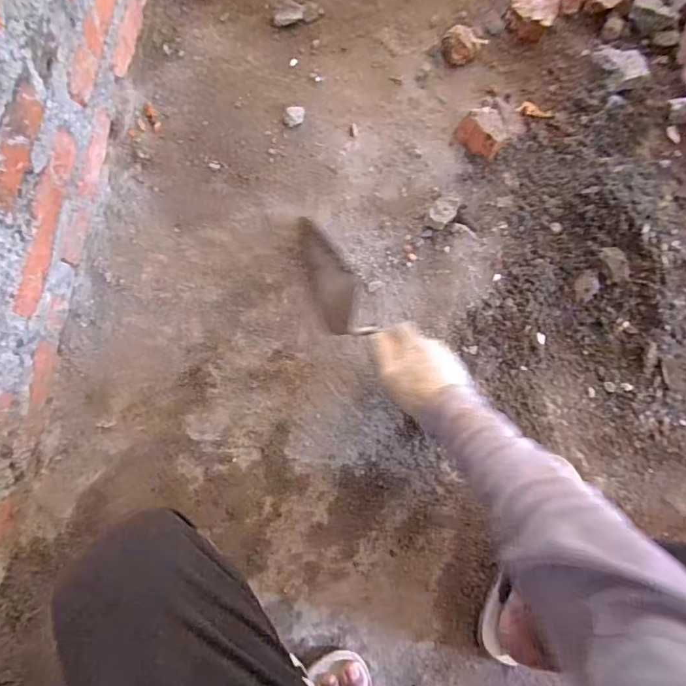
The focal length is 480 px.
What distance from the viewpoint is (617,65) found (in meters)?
0.689

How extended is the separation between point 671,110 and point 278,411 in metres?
0.720

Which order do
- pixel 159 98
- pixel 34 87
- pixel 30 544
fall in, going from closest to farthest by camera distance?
pixel 34 87 < pixel 30 544 < pixel 159 98

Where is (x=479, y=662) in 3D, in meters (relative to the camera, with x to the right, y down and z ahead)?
(0.166, 0.391, 0.588)

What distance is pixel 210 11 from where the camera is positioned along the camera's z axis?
65.4 centimetres

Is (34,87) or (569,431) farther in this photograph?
(569,431)

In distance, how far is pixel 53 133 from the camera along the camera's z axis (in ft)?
1.485

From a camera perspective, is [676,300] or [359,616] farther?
[676,300]

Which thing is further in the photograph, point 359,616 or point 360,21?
point 360,21

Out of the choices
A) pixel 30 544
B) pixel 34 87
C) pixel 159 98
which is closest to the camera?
pixel 34 87

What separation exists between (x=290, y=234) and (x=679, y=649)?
21.51 inches

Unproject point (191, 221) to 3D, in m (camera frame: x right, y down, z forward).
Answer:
(-0.197, -0.157, 0.618)

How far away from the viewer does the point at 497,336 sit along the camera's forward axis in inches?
25.32

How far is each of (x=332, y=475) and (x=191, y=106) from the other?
51.9 cm

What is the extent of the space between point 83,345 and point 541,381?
58.9 cm

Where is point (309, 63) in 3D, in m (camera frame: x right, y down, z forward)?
(-0.047, -0.390, 0.664)

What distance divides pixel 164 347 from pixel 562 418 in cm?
53.1

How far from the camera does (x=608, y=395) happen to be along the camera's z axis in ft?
2.144

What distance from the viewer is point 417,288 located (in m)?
0.644

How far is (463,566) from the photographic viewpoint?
60.2 cm

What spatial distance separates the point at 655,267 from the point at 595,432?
230mm

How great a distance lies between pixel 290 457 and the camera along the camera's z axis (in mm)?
599

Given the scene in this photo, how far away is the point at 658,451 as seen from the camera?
65.7 cm
